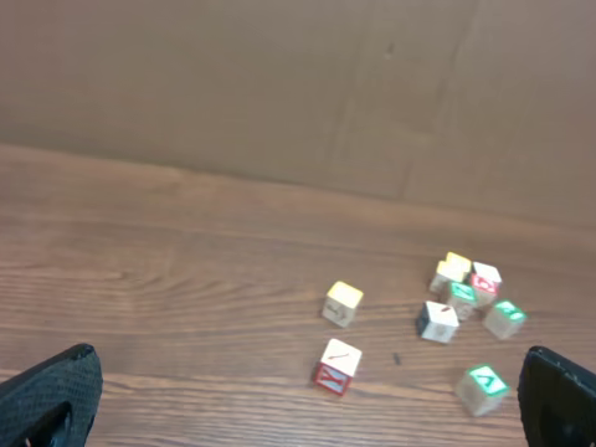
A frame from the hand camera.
> Identify whichever of the point at 337,142 and the point at 522,319 lies farther from the camera. Reply in plain English.
Probably the point at 337,142.
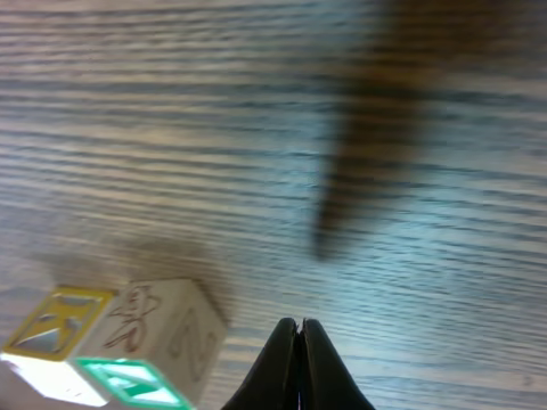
> Identify whichever of the point at 39,18 and the point at 78,362 lies farther from the camera. Reply in plain English.
Probably the point at 78,362.
